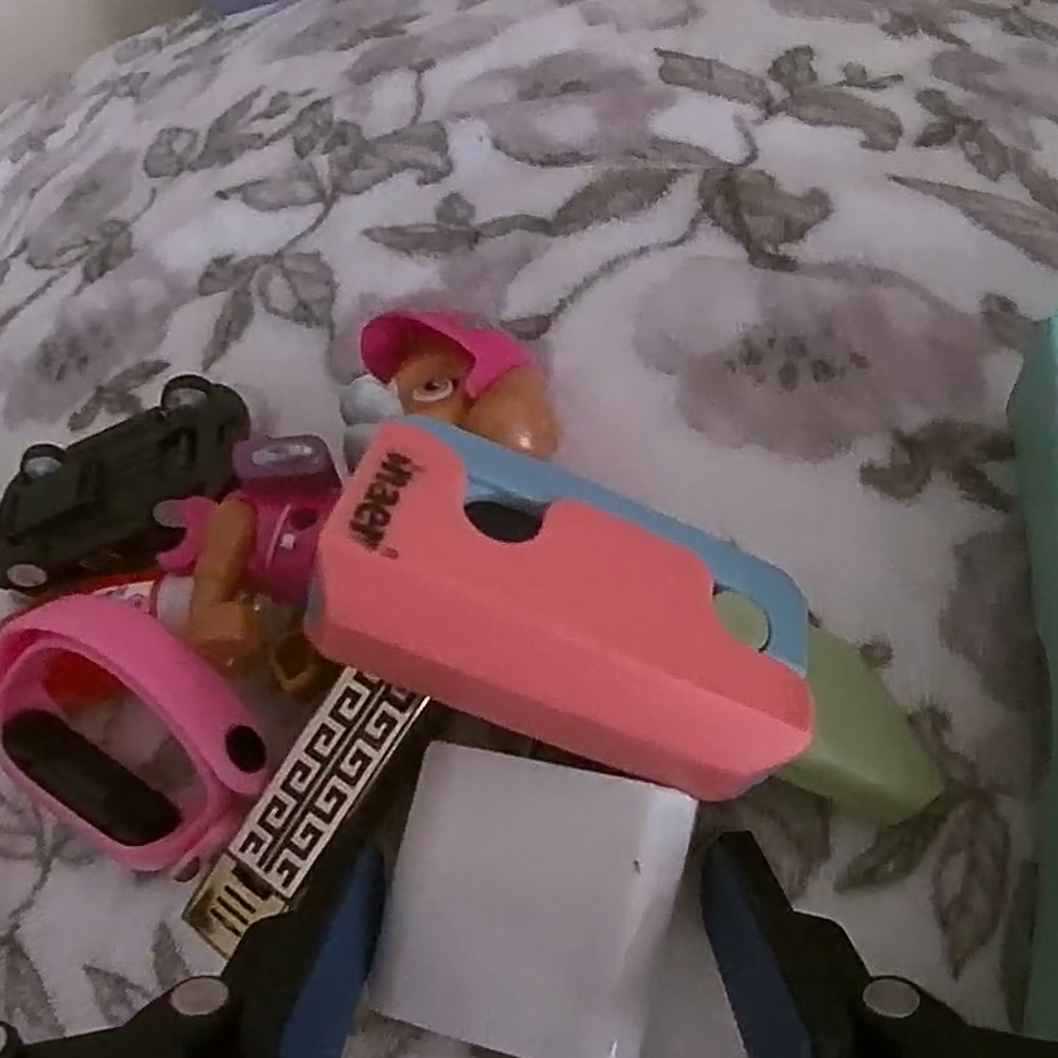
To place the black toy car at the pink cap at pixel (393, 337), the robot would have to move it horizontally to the right in the image.
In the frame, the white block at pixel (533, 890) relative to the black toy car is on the right.
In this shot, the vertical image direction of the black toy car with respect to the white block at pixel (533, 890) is up.
